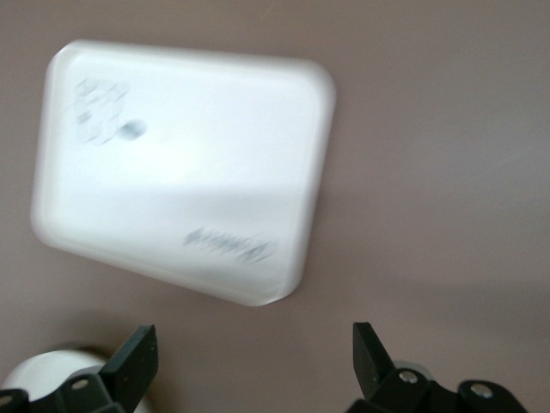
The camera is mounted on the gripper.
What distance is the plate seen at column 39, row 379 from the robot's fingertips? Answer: Approximately 35.0 cm
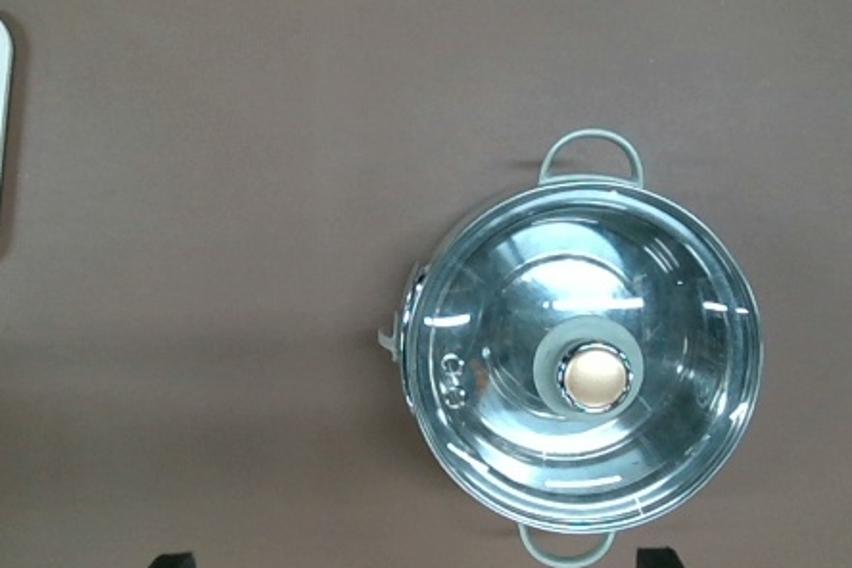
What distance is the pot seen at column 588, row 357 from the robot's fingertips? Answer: Approximately 30.1 cm
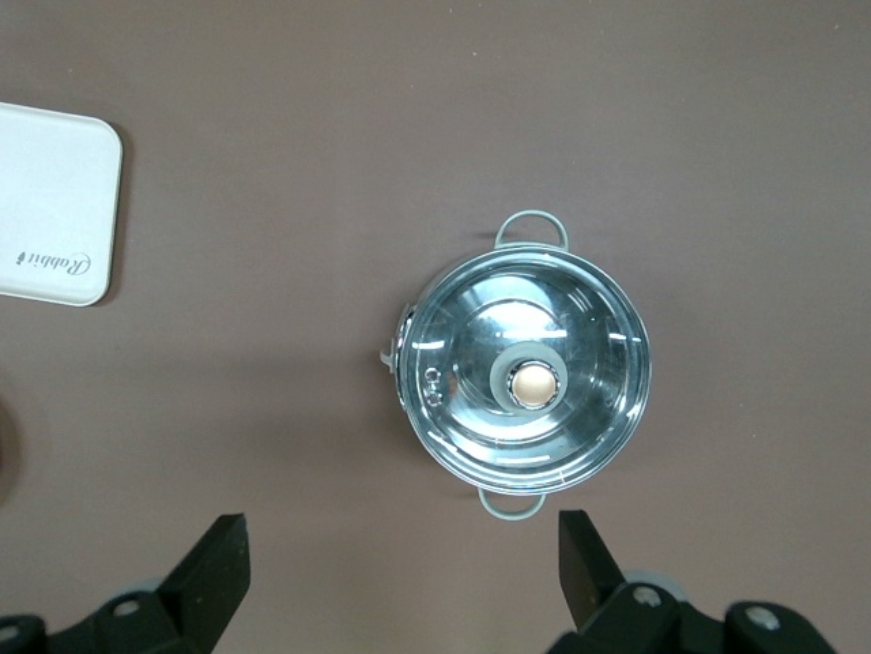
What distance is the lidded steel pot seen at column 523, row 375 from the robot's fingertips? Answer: Approximately 30.6 cm
